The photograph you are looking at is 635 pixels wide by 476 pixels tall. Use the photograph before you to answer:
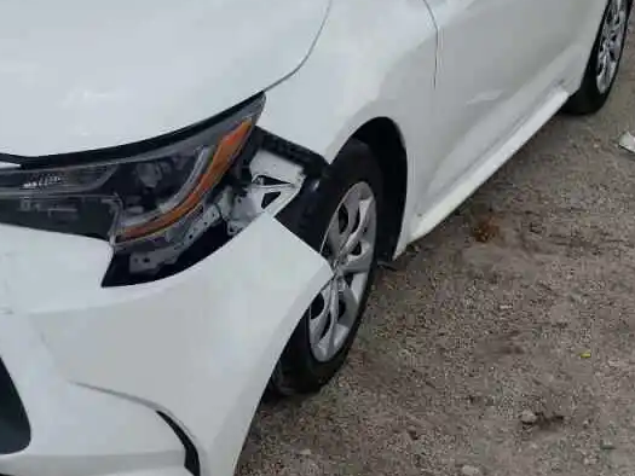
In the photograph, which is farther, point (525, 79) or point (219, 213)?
point (525, 79)

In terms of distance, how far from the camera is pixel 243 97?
2839 millimetres

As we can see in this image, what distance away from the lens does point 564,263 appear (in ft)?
14.9

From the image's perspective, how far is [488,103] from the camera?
4.23 meters

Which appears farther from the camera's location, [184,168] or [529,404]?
[529,404]

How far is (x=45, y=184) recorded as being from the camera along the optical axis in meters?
2.56

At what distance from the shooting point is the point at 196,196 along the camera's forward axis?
2.68 meters

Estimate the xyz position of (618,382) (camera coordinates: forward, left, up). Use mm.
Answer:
(3834, -874, -421)

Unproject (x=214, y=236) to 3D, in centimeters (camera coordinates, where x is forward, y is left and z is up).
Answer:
(272, 22, 0)

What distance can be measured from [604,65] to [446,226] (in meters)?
1.60

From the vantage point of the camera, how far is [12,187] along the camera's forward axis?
2550 millimetres

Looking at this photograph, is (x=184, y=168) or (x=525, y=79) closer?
(x=184, y=168)

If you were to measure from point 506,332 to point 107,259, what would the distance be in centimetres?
181

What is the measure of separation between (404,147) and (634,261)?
1439 millimetres

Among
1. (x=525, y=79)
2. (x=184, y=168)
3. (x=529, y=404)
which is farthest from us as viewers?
(x=525, y=79)

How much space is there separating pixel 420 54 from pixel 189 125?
1011mm

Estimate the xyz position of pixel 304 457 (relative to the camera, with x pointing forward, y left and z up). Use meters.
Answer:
(3.29, 0.04, -0.57)

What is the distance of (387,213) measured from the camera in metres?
3.64

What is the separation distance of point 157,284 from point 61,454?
0.42 m

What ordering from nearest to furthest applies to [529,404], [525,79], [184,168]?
1. [184,168]
2. [529,404]
3. [525,79]

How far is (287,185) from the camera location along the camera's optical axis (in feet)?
9.59

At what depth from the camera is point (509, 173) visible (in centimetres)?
531

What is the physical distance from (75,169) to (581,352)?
1.98 m
